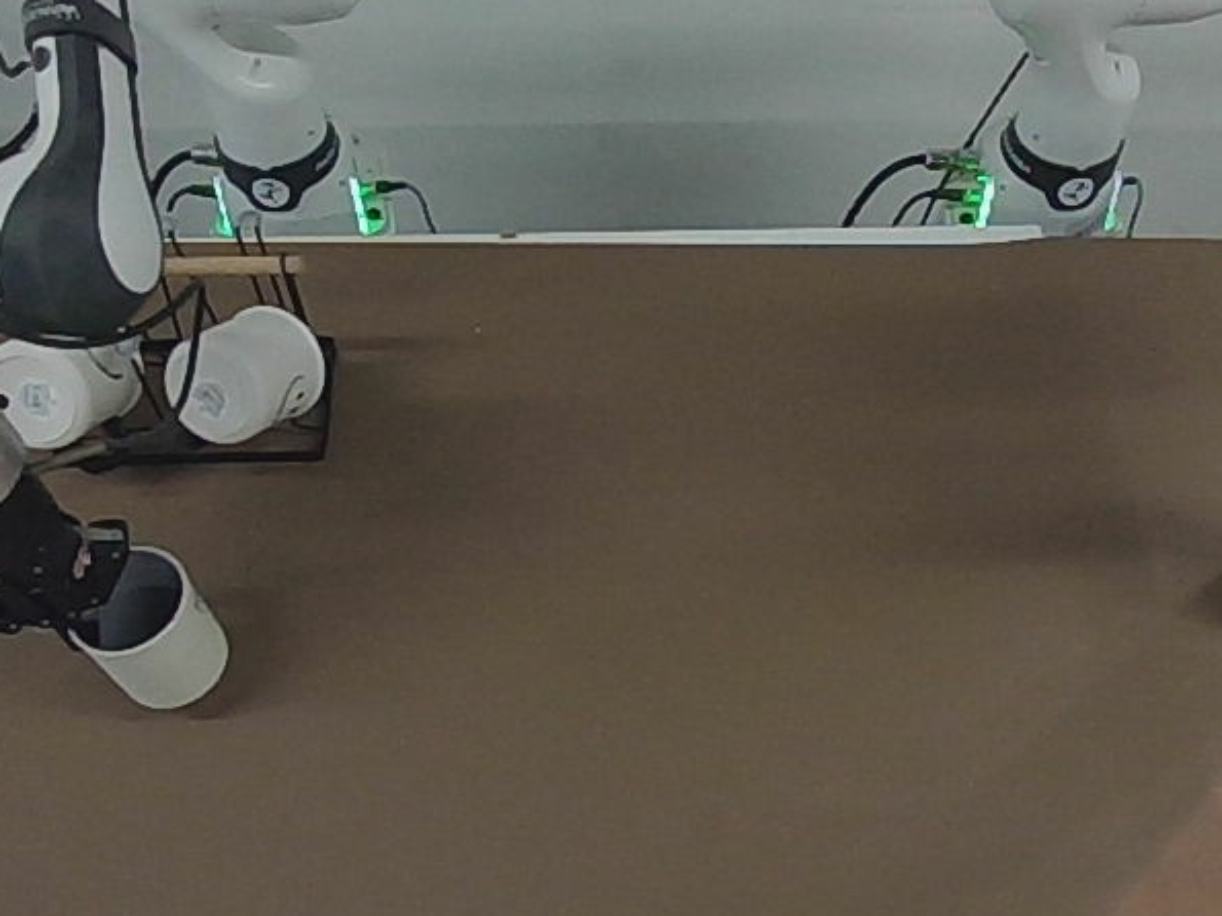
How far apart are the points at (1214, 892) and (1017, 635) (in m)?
0.229
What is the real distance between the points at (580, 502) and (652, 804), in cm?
27.5
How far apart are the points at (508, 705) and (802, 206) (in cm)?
129.7
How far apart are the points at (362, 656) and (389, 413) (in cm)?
24.2
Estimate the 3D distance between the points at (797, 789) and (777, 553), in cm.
20.5
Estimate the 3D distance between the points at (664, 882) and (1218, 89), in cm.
155.8
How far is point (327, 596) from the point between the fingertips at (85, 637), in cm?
19.0
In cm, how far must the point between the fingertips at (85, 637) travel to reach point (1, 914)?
19.6
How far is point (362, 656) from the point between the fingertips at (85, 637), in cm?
19.9
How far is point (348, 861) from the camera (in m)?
0.881
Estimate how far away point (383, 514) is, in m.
1.053
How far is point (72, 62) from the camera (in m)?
0.662
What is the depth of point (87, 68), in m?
0.663
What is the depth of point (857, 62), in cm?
183.4
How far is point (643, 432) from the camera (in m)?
1.109
